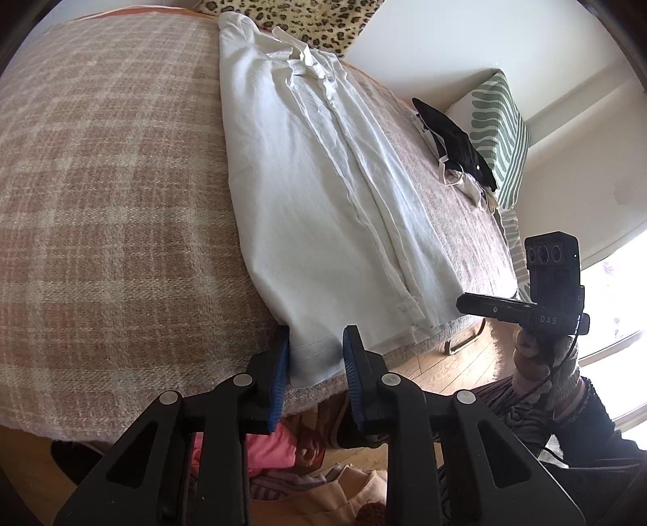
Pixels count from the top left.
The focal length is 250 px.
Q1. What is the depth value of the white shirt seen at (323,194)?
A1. around 176 mm

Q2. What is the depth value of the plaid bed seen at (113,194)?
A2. around 97 mm

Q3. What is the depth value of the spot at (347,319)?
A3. around 145 mm

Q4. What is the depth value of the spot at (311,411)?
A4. around 459 mm

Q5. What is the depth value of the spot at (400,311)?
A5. around 169 mm

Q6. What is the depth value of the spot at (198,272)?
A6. around 113 mm

